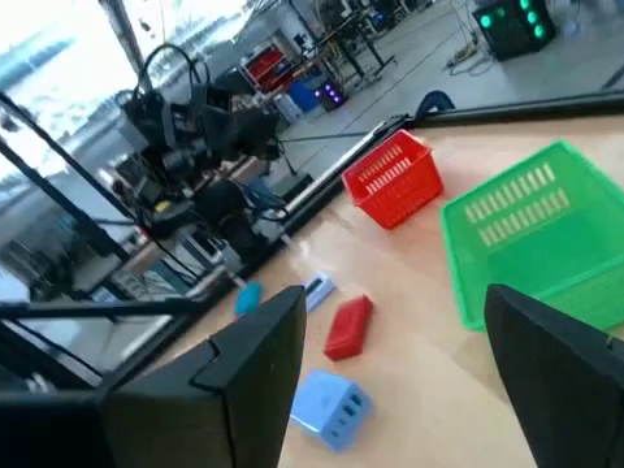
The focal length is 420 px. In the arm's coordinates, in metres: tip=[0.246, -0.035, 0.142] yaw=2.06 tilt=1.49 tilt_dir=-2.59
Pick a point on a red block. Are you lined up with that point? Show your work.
Red block: at (346, 336)
Where the gripper would land if it went straight down: below the image
Gap right in the image ≈ -0.135 m
Gap up in the image ≈ 0.212 m
Image right, in the arm's axes = (cos(yaw), sin(yaw)) = (cos(2.06), sin(2.06)) = (-0.470, 0.883)
Image up, in the arm's axes = (-sin(yaw), cos(yaw)) = (-0.883, -0.470)
Move = gap right × image right + gap up × image up = -0.135 × (-0.470, 0.883) + 0.212 × (-0.883, -0.470) = (-0.124, -0.219) m
New position = tip + move = (0.246, -0.035) + (-0.124, -0.219) = (0.122, -0.254) m
Length of the move = √((-0.124)² + (-0.219)²) = 0.252 m
Lined up (within 0.02 m)? 0.252 ≥ 0.02, so no
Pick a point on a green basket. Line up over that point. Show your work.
Green basket: at (549, 233)
Where the gripper would land if it went straight down: below the image
Gap right in the image ≈ 0.059 m
Gap up in the image ≈ 0.217 m
Image right, in the arm's axes = (cos(yaw), sin(yaw)) = (cos(2.06), sin(2.06)) = (-0.470, 0.883)
Image up, in the arm's axes = (-sin(yaw), cos(yaw)) = (-0.883, -0.470)
Move = gap right × image right + gap up × image up = 0.059 × (-0.470, 0.883) + 0.217 × (-0.883, -0.470) = (-0.219, -0.050) m
New position = tip + move = (0.246, -0.035) + (-0.219, -0.050) = (0.027, -0.085) m
Length of the move = √((-0.219)² + (-0.050)²) = 0.225 m
Lined up already (within 0.02 m)? 0.225 ≥ 0.02, so no
